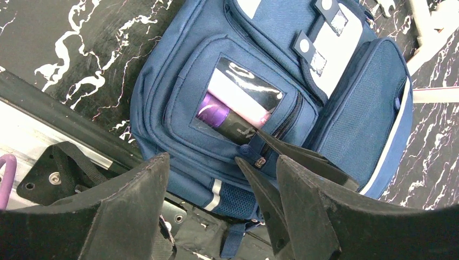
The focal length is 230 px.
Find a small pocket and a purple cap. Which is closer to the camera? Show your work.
Small pocket: at (349, 135), depth ≈ 29.5 cm
Purple cap: at (214, 111), depth ≈ 24.8 cm
Compare the depths: 24.8 < 29.5
Closer to the camera: purple cap
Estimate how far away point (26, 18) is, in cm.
25.0
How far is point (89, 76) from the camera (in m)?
0.279
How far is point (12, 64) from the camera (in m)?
0.249
